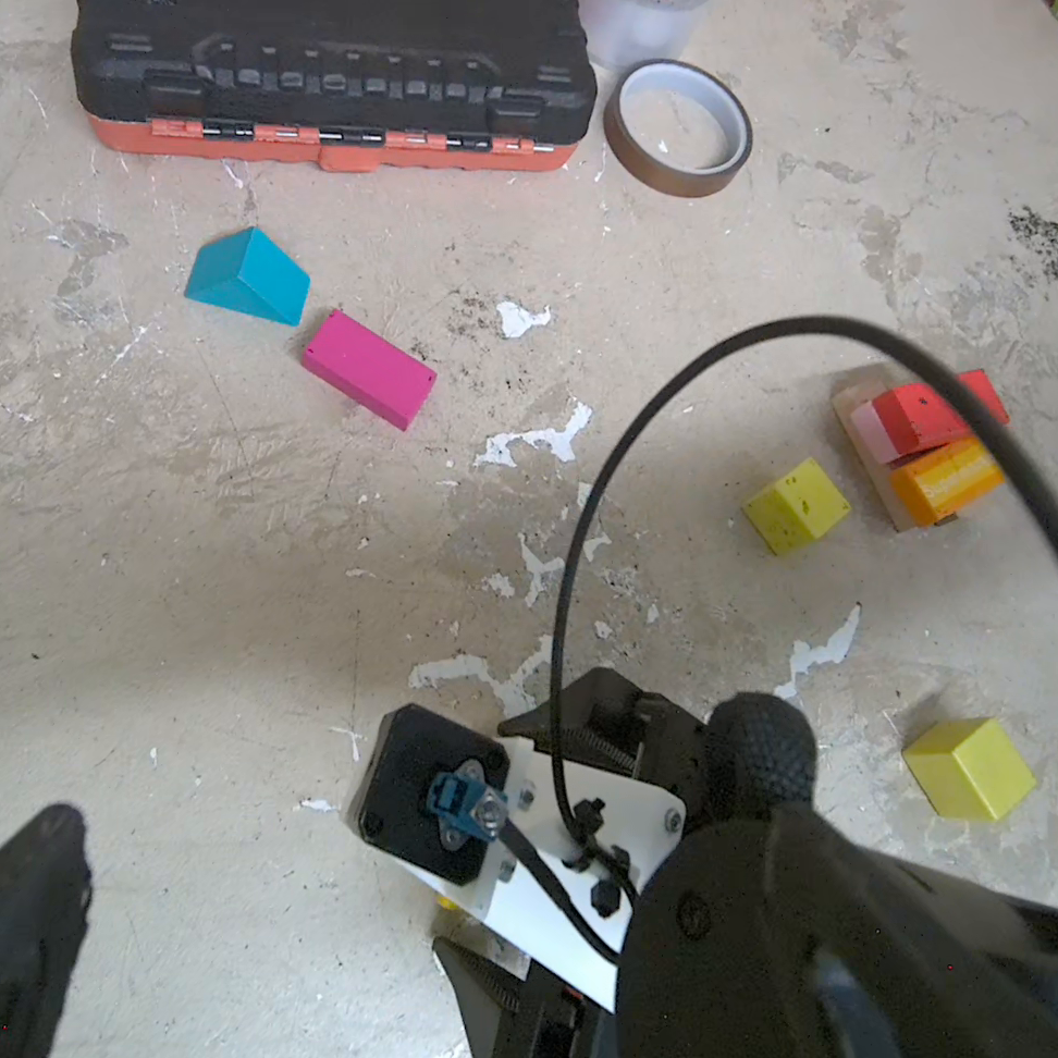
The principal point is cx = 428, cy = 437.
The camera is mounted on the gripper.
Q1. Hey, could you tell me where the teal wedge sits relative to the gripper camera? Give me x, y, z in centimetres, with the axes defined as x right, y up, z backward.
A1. -8.5, 7.0, -34.7

